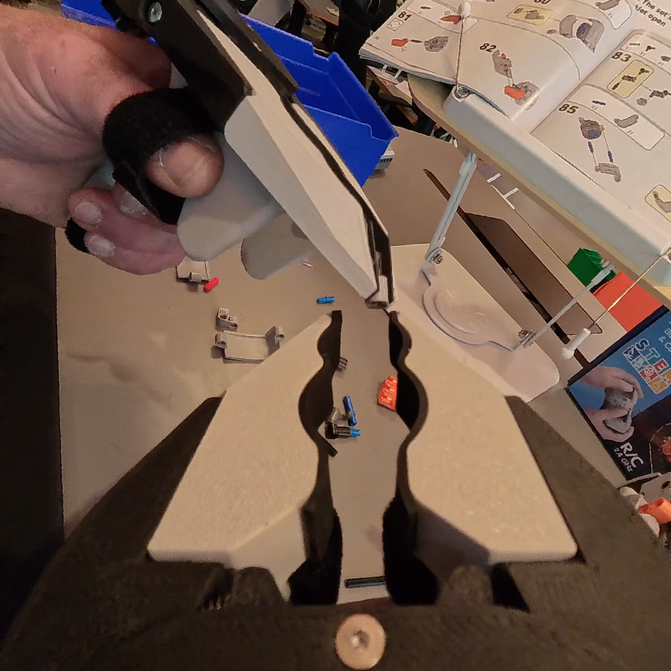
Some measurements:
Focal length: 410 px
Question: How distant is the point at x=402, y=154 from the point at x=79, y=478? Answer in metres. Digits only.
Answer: 0.673

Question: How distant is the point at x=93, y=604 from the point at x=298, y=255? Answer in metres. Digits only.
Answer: 0.135

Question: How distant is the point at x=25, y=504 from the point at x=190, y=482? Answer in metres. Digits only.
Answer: 0.157

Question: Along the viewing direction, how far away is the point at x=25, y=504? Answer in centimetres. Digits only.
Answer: 18.2

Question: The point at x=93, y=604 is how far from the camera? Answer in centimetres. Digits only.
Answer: 5.7

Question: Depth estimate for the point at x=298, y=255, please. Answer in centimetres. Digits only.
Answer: 17.2

